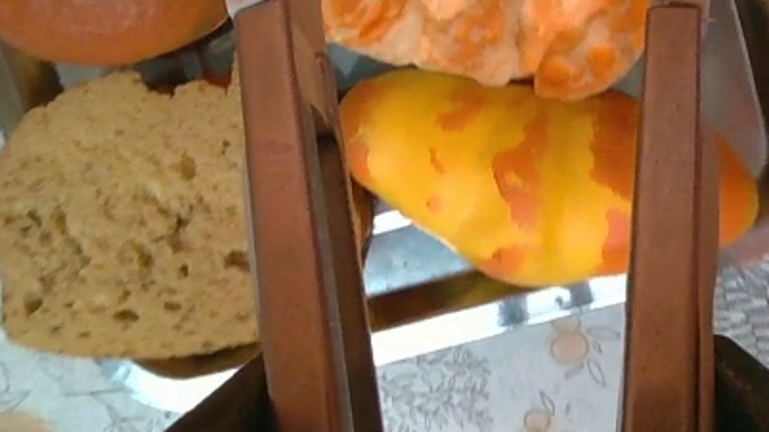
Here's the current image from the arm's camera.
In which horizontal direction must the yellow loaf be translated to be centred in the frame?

left

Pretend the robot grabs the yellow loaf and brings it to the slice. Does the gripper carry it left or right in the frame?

left

